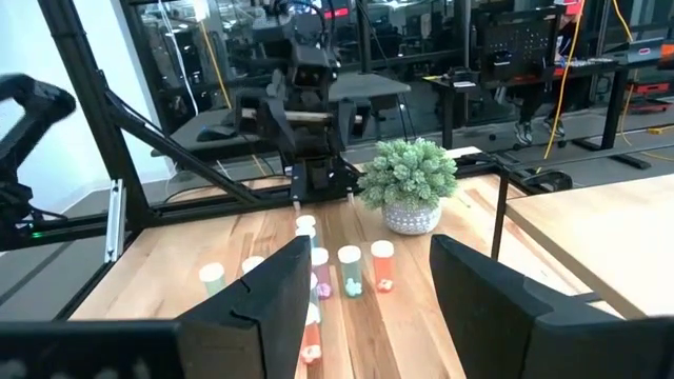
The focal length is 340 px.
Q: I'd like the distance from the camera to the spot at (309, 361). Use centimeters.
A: 34.3
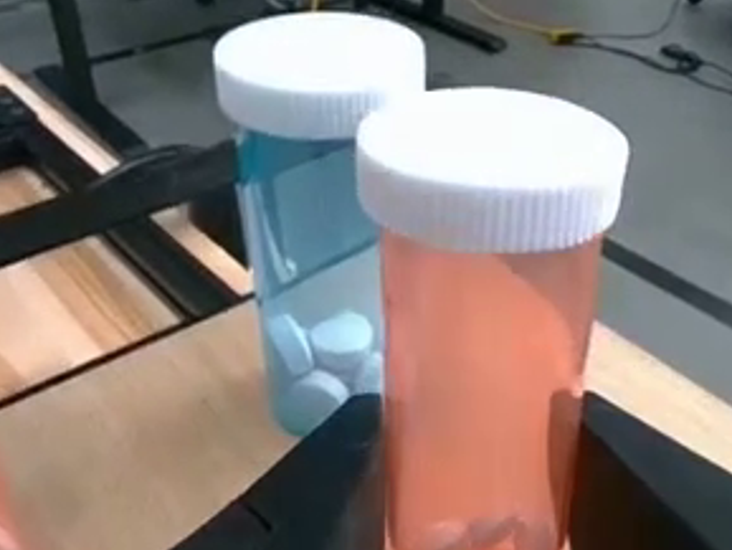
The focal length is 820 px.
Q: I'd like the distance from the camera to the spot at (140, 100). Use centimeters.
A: 254.7
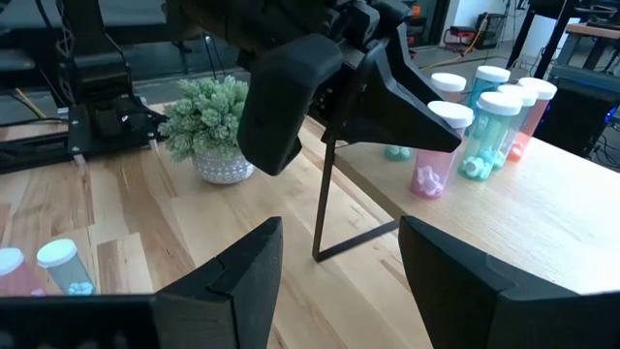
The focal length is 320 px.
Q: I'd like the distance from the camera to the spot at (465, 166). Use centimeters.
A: 24.2
